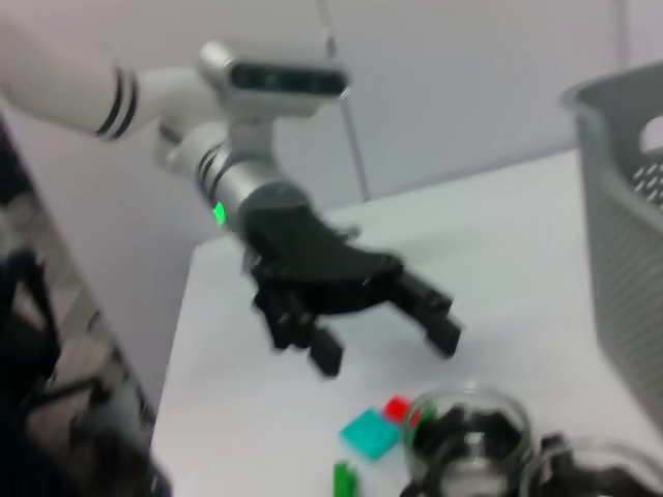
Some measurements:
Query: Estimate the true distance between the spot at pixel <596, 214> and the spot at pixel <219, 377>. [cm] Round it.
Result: Roughly 32 centimetres.
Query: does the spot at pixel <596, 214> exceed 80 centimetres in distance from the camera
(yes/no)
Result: No.
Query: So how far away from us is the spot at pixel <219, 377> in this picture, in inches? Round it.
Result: Roughly 21 inches.
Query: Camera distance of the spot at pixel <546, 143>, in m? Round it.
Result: Roughly 0.82 metres.
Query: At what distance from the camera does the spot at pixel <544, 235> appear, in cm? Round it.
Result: Roughly 62 centimetres.
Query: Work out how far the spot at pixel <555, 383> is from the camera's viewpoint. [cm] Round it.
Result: Roughly 43 centimetres.
